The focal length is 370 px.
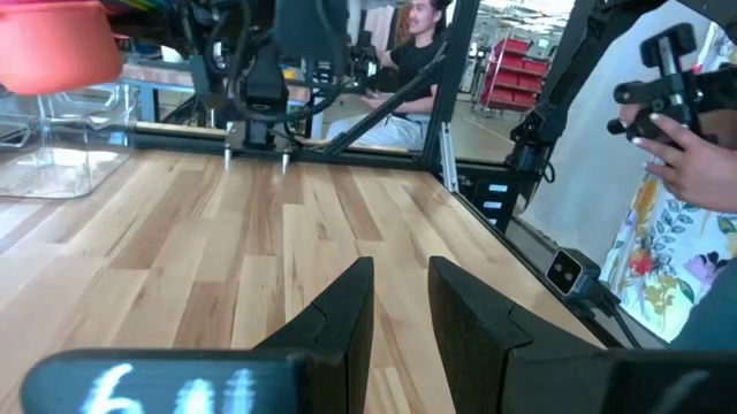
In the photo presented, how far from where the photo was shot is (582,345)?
6.0 cm

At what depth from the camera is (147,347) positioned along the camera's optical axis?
0.288 m

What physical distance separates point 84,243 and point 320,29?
1.102ft

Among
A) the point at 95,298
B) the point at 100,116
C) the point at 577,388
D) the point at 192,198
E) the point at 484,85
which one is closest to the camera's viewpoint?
the point at 577,388

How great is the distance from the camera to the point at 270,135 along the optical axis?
2.439 feet

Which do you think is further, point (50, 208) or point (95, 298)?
point (50, 208)

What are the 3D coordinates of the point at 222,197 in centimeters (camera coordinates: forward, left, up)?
(54.8, 21.8, 1.9)

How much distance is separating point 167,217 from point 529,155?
776 millimetres

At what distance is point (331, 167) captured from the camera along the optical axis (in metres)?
0.756

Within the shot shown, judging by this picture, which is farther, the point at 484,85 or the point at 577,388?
the point at 484,85

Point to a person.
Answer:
(415, 47)

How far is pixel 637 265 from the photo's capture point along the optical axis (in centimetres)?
209.0

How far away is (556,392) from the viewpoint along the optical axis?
0.155 feet

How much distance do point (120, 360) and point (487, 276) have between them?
46.9 centimetres

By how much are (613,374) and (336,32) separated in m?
0.313

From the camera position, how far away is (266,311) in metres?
0.347

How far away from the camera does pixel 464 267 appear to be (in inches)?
18.84

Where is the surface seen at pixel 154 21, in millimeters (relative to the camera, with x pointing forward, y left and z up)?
(329, 193, 169)
